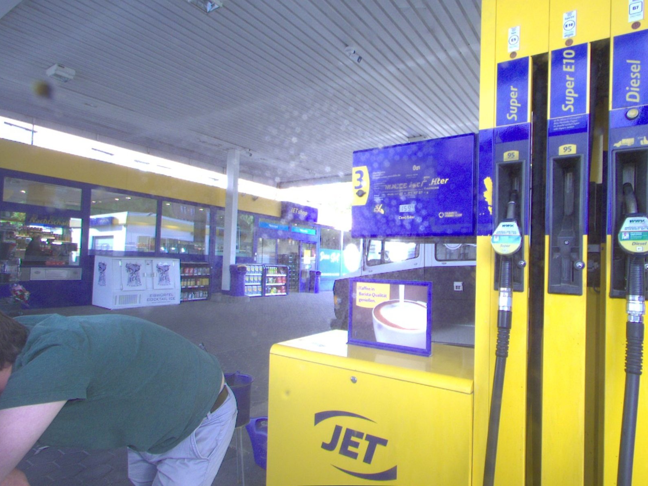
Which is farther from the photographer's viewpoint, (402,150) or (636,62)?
(402,150)

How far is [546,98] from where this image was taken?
1278mm

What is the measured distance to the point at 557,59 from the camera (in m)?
1.07

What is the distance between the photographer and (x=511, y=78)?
1125 mm

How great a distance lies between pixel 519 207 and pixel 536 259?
18 centimetres

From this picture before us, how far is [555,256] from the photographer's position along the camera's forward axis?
3.77ft

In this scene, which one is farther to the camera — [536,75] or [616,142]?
[536,75]

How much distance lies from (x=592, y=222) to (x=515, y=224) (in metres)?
0.22

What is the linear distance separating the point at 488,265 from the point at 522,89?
59cm

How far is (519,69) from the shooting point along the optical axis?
112cm

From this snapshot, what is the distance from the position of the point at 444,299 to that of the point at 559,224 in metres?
4.30

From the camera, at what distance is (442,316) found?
536cm

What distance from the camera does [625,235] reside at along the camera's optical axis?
118cm

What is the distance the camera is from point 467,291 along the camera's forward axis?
16.9 ft

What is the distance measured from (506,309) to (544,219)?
3.96m

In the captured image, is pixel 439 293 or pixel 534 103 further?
pixel 439 293

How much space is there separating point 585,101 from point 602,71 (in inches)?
10.8

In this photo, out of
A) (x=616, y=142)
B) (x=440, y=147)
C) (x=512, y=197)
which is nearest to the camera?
(x=616, y=142)

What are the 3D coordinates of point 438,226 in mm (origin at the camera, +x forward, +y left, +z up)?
(1237, -375, 51)

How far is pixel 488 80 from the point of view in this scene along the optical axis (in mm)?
1156

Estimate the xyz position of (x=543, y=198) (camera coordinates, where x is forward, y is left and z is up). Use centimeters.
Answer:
(129, -75, 14)

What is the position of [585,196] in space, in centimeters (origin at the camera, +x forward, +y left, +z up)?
(115, -80, 14)

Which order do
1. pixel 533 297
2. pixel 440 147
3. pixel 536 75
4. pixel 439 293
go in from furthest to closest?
pixel 439 293
pixel 533 297
pixel 440 147
pixel 536 75
